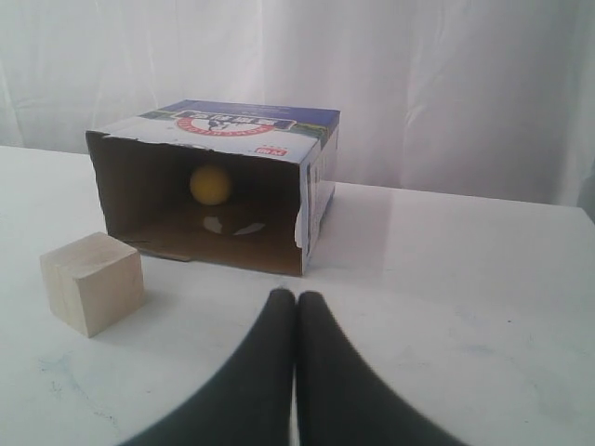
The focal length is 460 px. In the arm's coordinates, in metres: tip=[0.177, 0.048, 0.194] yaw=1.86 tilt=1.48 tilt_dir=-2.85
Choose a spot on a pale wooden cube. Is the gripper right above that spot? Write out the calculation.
Pale wooden cube: pixel (94, 282)
Where the gripper would land: below the image
Gap right in the image ≈ -0.174 m
Gap up in the image ≈ 0.235 m
Image right, in the arm's axes = (cos(yaw), sin(yaw)) = (cos(1.86), sin(1.86)) = (-0.285, 0.958)
Image up, in the arm's axes = (-sin(yaw), cos(yaw)) = (-0.958, -0.285)
Move = gap right × image right + gap up × image up = -0.174 × (-0.285, 0.958) + 0.235 × (-0.958, -0.285) = (-0.176, -0.234) m
Target = tip + move = (0.177, 0.048) + (-0.176, -0.234) = (0.001, -0.186) m
Length of the move = √((-0.176)² + (-0.234)²) = 0.293 m
Lined up (within 0.02 m)? 0.293 ≥ 0.02, so no
